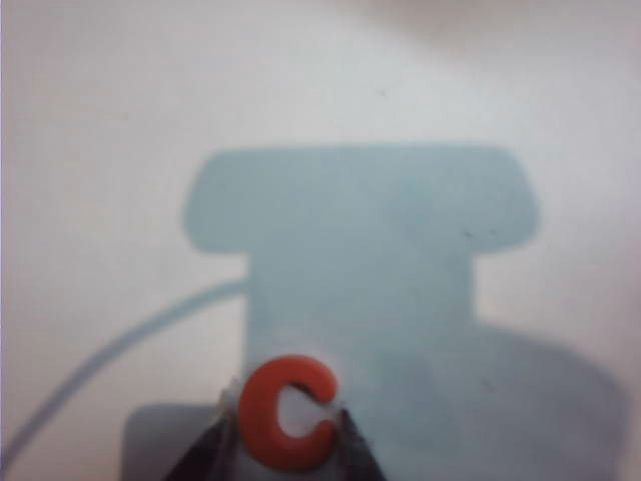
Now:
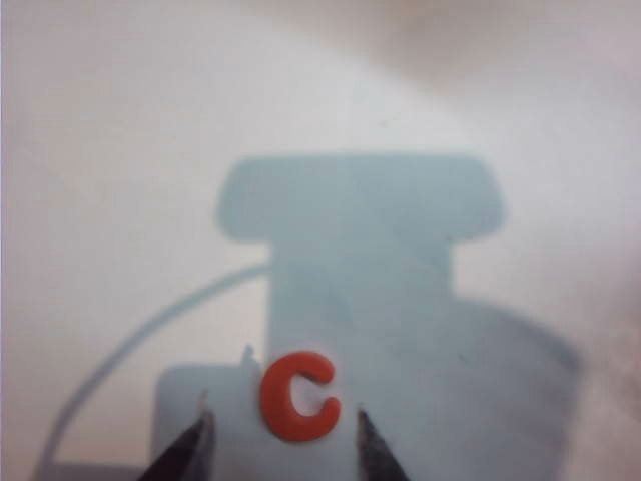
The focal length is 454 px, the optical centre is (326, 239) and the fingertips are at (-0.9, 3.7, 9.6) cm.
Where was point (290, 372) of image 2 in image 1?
[278, 383]
